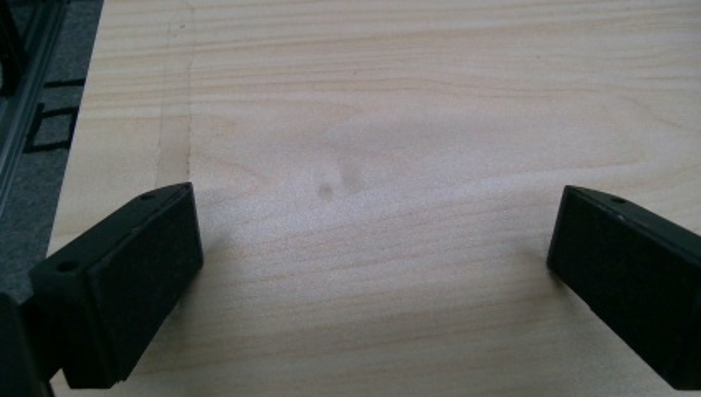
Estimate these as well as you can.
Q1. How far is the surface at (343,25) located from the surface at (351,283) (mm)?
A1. 93 mm.

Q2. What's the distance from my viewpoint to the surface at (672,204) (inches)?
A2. 4.1 in.

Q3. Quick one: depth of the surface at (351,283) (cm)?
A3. 9.5 cm.

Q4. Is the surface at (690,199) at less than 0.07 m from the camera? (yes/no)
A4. No.

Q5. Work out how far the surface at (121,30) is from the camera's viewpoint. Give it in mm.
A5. 129 mm.

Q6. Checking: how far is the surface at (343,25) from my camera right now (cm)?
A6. 13.1 cm.

